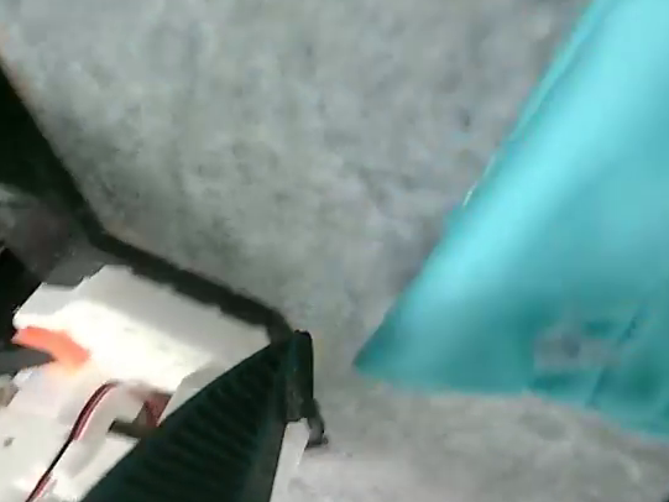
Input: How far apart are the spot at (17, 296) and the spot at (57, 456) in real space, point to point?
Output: roughly 2.2 inches
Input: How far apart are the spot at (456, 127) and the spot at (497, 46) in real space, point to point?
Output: roughly 0.7 inches
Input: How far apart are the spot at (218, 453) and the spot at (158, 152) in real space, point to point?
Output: roughly 3.0 inches
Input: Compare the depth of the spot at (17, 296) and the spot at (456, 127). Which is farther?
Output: the spot at (17, 296)
